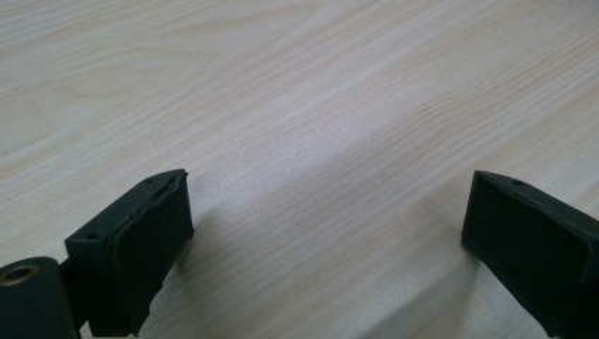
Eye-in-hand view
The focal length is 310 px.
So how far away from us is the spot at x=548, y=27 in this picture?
5.7 in.

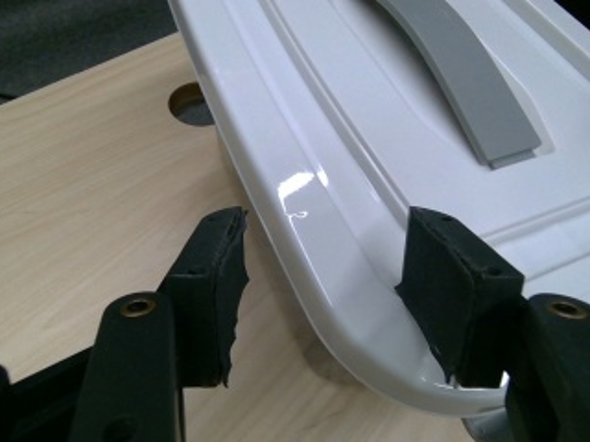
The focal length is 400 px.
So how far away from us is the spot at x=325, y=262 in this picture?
3.6 in.

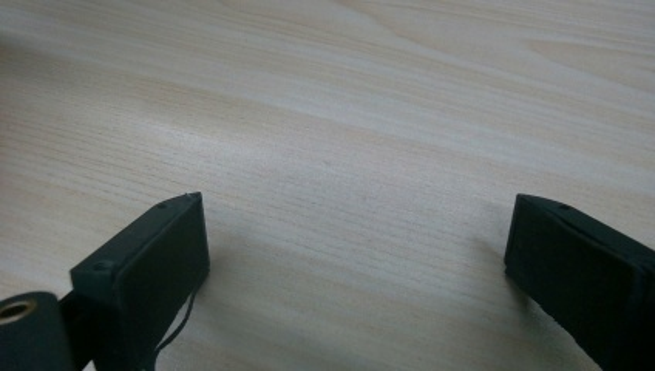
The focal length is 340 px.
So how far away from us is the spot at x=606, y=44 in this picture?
5.6 in.

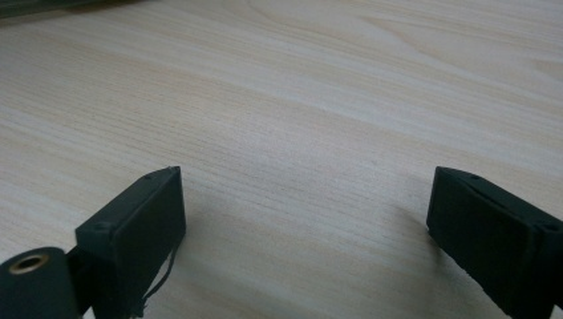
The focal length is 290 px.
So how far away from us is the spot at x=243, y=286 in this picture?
3.7 in.

